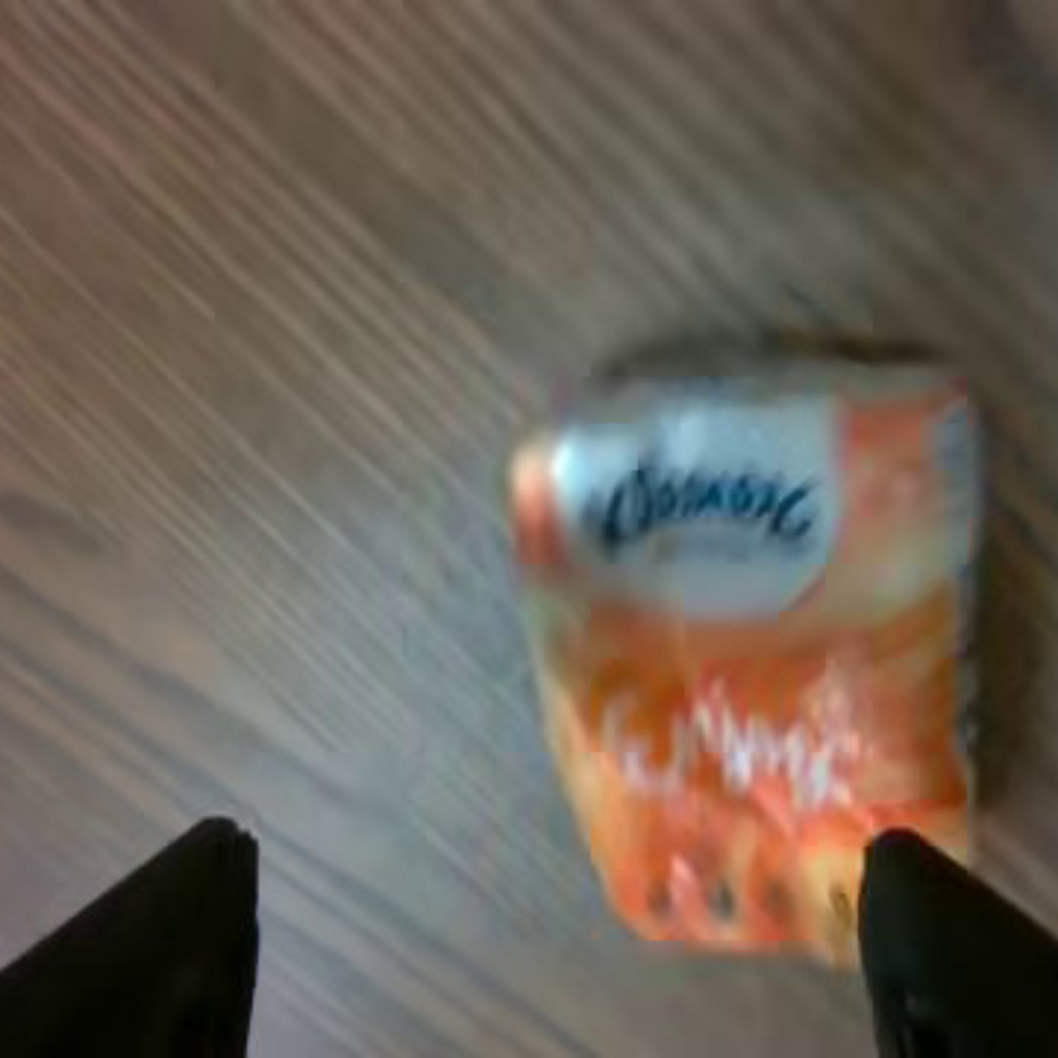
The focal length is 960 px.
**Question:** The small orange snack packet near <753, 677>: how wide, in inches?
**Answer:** 2.1

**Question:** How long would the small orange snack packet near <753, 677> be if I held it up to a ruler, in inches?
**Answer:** 3.2

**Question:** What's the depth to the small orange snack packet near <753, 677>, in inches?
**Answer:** 4.5

